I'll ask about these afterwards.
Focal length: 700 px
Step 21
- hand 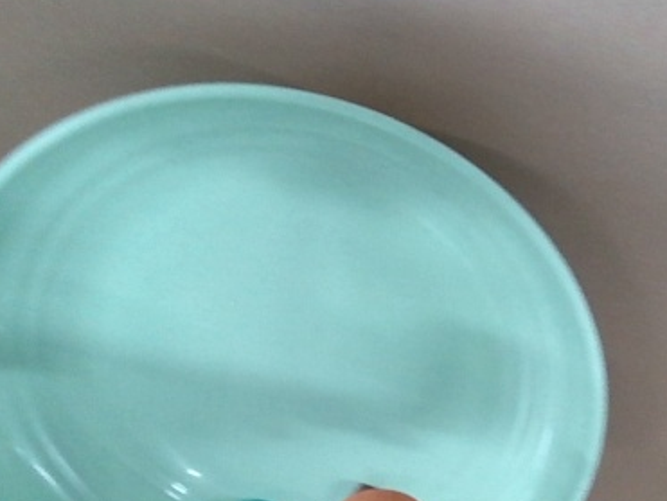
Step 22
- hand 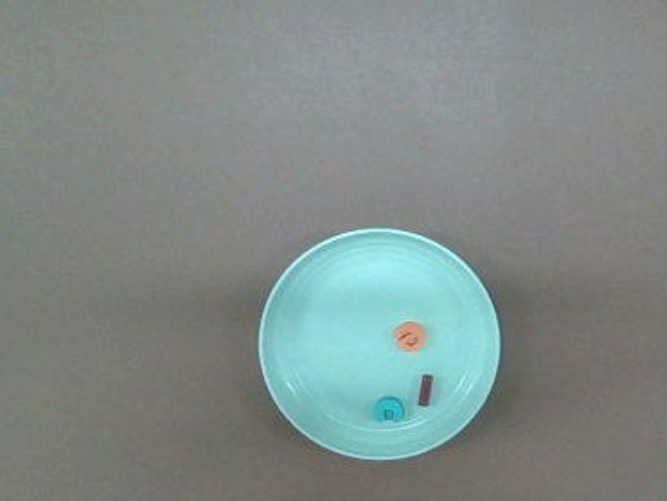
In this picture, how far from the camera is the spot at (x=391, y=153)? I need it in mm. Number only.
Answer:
572
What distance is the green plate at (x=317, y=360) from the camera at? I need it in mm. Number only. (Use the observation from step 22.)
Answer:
596
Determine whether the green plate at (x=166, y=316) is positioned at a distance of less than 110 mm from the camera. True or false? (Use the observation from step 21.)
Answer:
false
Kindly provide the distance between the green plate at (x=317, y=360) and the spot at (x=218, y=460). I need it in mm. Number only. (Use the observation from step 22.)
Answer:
130
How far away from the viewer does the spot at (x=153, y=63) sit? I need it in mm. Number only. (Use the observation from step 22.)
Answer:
582
